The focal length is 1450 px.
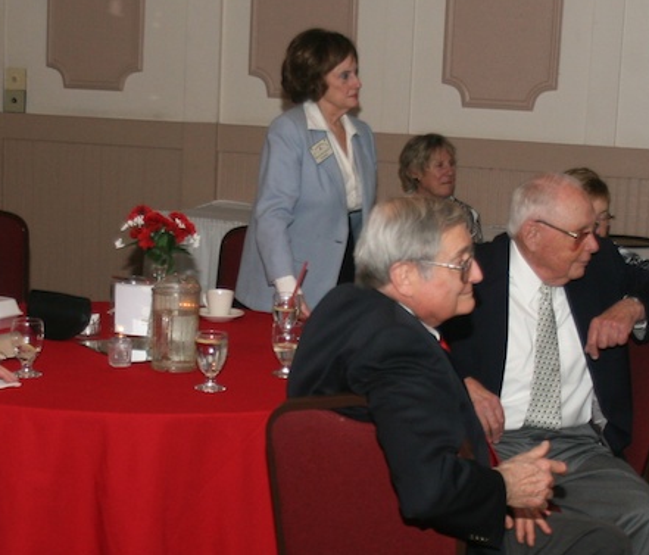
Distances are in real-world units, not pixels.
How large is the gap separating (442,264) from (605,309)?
902mm

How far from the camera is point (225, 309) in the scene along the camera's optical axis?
4004mm

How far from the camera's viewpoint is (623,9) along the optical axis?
688 centimetres

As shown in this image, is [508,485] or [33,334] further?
[33,334]

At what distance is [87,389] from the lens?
123 inches

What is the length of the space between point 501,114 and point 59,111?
2.46 m

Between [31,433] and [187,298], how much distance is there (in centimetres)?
55

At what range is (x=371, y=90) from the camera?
734cm

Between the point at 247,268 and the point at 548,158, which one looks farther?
the point at 548,158

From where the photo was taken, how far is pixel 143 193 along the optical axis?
308 inches

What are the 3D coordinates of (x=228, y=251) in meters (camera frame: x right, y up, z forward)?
(-0.33, 0.09, 4.96)

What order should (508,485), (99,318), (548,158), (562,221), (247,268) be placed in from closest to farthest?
(508,485) → (562,221) → (99,318) → (247,268) → (548,158)

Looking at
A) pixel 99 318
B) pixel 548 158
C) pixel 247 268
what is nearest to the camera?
pixel 99 318

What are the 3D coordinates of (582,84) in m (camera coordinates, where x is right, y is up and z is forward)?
(1.19, 0.89, 6.99)

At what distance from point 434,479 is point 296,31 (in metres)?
5.28

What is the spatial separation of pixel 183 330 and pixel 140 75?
467cm

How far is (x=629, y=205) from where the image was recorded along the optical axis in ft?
22.8

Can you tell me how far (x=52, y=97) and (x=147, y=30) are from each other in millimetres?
699

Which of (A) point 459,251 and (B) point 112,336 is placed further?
(B) point 112,336

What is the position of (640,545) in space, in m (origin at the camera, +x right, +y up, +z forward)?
(0.69, -0.58, 3.19)

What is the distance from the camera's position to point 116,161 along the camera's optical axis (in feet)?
25.8

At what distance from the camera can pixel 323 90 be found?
4.65m

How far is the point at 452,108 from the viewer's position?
7.20 metres
